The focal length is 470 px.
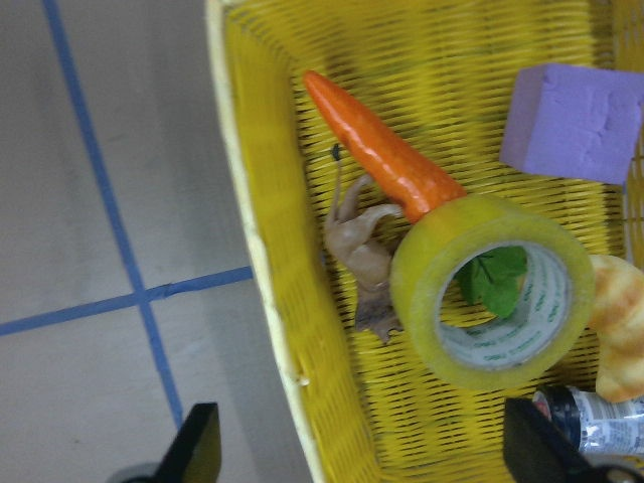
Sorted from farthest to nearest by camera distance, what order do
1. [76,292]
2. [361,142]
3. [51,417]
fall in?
[51,417] → [76,292] → [361,142]

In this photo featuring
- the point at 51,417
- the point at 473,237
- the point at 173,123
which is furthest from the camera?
the point at 51,417

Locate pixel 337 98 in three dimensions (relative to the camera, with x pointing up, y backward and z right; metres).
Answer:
(0.091, -0.296, 0.008)

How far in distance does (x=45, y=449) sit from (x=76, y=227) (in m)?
0.20

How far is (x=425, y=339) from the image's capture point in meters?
0.27

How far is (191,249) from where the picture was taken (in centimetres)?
35.5

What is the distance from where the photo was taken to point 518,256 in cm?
29.6

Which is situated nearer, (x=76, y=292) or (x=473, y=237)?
(x=473, y=237)

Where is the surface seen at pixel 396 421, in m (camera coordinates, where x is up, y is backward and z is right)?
(-0.141, -0.366, 0.057)

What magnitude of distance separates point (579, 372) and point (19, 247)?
1.446ft

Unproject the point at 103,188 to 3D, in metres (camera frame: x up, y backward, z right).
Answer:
(0.039, -0.349, -0.165)

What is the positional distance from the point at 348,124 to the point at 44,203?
238 mm

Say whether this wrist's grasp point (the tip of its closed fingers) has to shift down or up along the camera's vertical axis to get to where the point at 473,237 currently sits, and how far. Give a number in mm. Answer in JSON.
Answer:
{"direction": "up", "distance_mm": 60}

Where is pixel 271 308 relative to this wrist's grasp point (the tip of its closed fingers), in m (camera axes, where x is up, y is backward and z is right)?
(0.017, -0.128, -0.044)

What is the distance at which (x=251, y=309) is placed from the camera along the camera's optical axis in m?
0.36

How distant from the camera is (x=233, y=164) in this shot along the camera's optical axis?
0.906 ft

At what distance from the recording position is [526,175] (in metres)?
0.33

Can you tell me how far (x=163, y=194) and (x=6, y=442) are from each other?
0.26 meters

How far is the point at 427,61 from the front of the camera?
315 mm

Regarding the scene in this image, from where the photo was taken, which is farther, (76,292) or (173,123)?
(76,292)

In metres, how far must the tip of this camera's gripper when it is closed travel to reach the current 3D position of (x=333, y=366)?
0.18

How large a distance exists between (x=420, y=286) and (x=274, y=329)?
0.09m

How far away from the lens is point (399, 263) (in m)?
0.29

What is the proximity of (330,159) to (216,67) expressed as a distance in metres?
0.10

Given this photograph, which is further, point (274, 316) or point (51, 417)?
point (51, 417)

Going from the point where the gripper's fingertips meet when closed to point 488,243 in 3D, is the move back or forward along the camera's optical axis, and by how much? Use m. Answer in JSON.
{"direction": "forward", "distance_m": 0.095}

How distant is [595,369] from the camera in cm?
35.5
